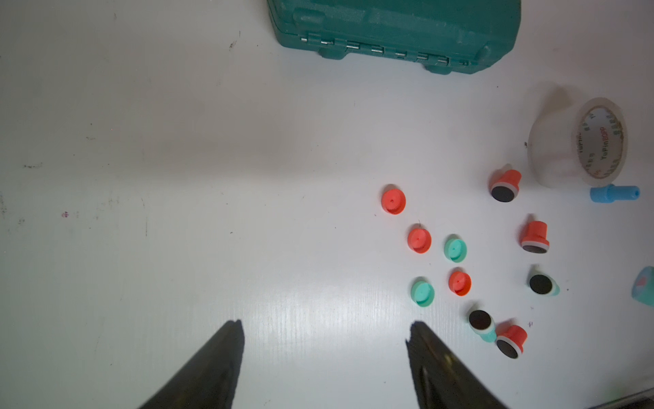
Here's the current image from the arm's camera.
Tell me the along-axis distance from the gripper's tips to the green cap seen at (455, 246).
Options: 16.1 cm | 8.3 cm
16.1 cm
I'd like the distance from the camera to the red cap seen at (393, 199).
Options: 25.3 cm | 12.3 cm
25.3 cm
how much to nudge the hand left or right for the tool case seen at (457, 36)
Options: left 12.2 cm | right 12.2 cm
right 12.2 cm
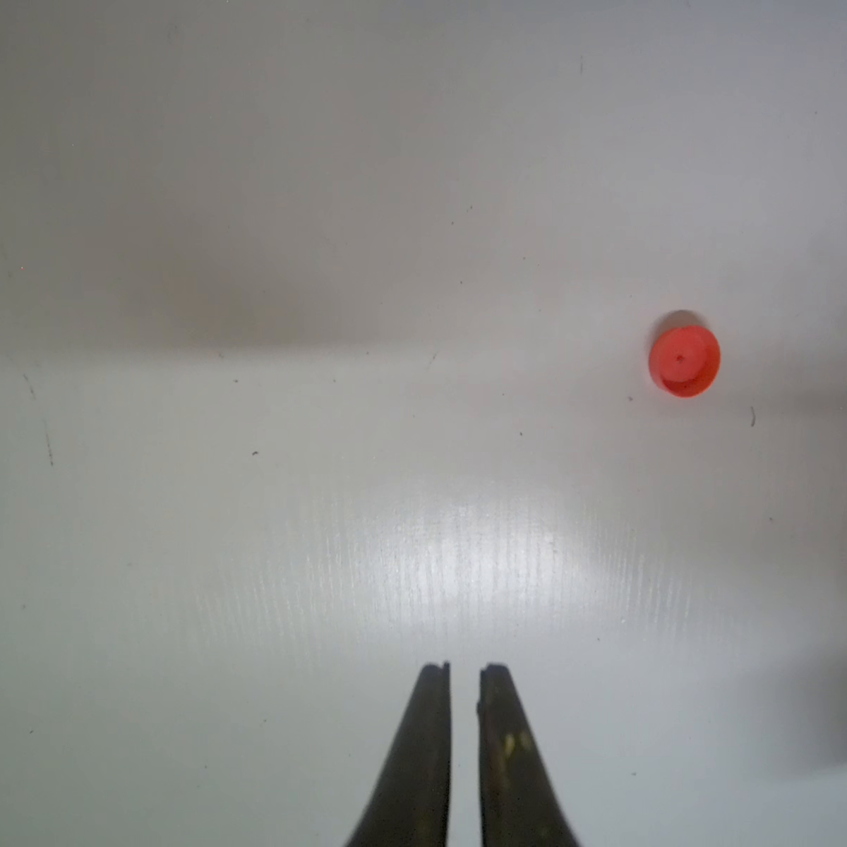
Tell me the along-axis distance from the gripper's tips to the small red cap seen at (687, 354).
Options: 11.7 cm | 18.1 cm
11.7 cm
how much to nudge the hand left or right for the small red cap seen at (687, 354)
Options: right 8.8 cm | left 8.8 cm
right 8.8 cm
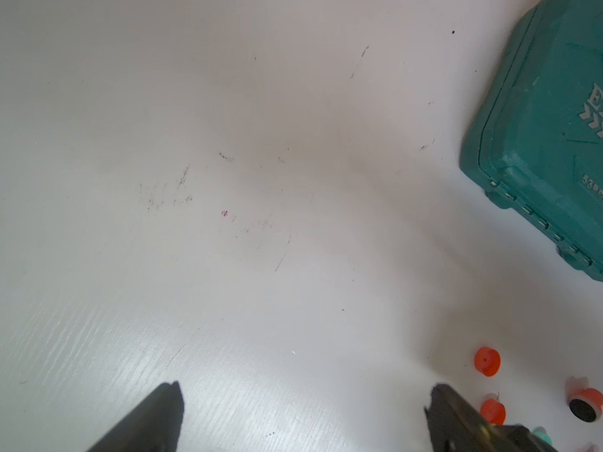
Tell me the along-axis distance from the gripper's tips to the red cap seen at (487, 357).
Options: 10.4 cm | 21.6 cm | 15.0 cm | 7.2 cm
15.0 cm
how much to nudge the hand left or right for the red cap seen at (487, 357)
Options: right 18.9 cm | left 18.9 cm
right 18.9 cm
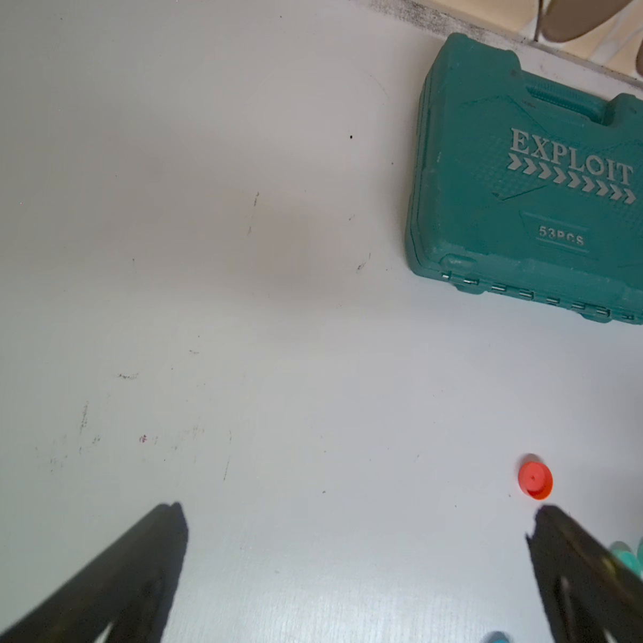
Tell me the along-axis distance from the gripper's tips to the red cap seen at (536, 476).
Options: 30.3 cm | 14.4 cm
14.4 cm
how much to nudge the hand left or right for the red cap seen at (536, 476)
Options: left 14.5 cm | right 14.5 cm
right 14.5 cm
